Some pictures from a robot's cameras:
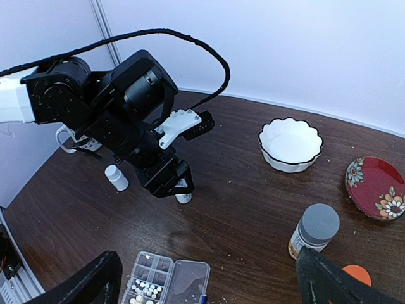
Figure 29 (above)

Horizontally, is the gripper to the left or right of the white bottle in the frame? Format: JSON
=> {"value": "right"}
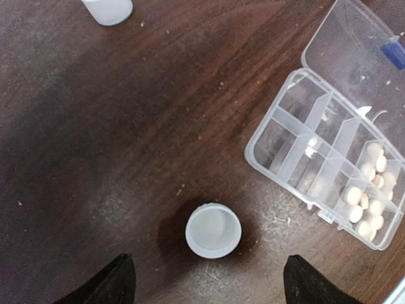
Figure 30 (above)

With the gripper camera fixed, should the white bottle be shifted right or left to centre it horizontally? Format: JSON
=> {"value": "right"}
